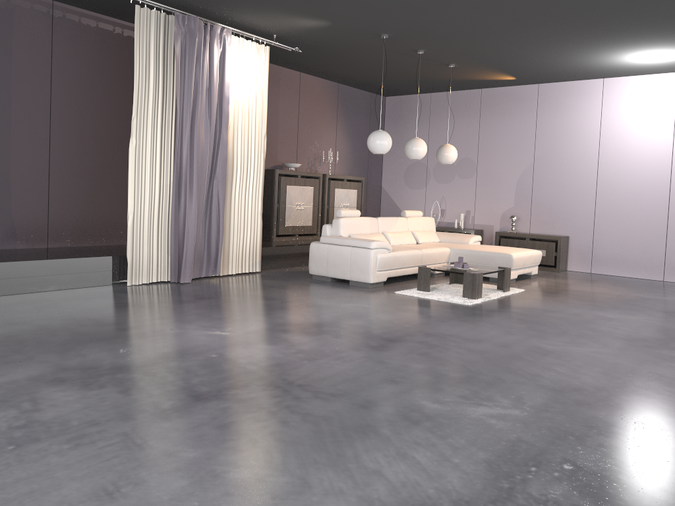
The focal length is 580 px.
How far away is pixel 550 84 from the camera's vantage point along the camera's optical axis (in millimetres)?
9431

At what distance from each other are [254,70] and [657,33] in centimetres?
465

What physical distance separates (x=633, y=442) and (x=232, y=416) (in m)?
1.77

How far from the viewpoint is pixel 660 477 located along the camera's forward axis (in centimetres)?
222

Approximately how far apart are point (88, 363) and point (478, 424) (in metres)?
2.17

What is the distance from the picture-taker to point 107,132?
6935 millimetres

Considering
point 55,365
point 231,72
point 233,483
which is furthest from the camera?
point 231,72

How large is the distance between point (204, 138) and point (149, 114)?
636 millimetres

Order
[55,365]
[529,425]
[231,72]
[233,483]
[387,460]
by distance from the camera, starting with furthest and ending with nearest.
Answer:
[231,72]
[55,365]
[529,425]
[387,460]
[233,483]

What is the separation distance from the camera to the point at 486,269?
6589mm

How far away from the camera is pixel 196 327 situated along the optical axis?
4.31 meters

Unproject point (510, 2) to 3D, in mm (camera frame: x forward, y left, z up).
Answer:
(5769, -1710, 2187)

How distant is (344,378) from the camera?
128 inches

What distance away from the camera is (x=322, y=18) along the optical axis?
656 cm

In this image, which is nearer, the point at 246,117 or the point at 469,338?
the point at 469,338

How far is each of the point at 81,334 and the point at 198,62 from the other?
11.2 feet

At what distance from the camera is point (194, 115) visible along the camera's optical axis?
20.7 ft

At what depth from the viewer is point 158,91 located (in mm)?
6118

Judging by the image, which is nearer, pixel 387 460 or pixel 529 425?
pixel 387 460

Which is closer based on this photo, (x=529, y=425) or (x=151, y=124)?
(x=529, y=425)

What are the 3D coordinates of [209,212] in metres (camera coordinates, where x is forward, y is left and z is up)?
(6.69, 1.46, 0.13)

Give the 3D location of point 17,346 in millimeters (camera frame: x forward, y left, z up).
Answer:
(3609, 1978, -755)

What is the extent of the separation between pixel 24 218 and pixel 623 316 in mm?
6173
